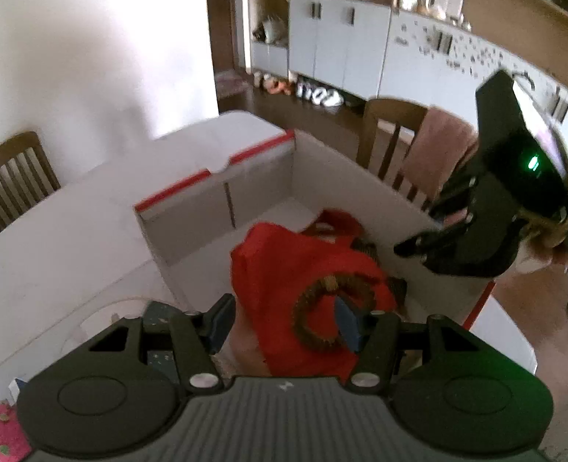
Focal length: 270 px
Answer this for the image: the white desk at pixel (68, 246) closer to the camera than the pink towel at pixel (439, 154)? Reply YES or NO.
YES.
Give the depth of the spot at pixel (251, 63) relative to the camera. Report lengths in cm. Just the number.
257.0
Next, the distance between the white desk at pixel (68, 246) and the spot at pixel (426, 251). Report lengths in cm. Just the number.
47.4
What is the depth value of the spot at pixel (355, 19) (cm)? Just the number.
144.8
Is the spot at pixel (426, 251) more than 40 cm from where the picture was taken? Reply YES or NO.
NO.
